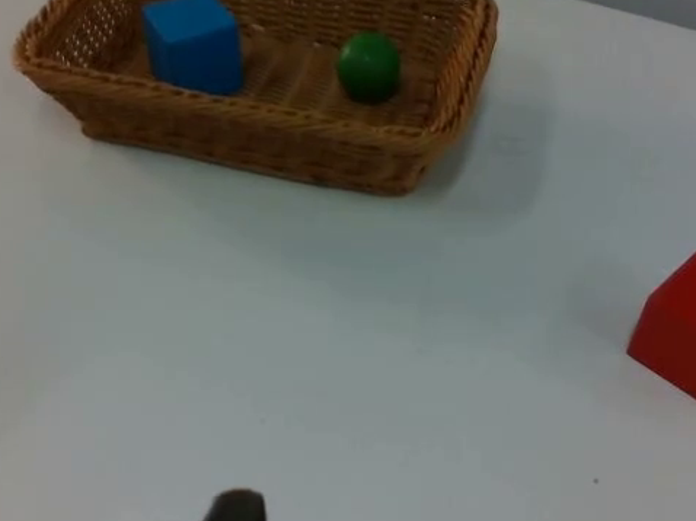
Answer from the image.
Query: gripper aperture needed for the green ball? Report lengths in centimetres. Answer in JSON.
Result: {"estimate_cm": 4.1}
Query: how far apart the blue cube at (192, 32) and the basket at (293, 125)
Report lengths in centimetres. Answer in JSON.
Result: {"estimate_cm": 11.2}
